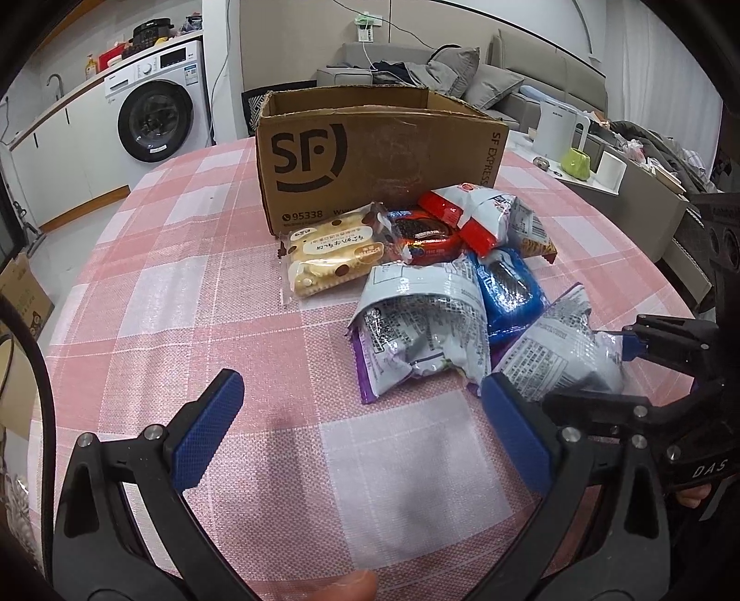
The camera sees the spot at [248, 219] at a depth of 301 millimeters.
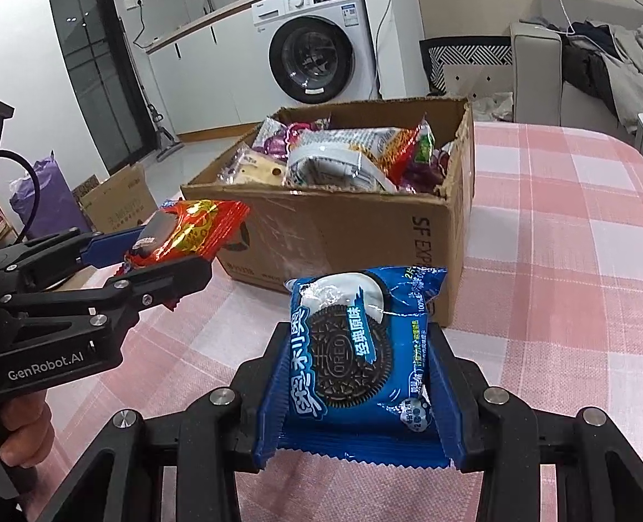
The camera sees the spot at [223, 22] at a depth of 1846 millimeters.
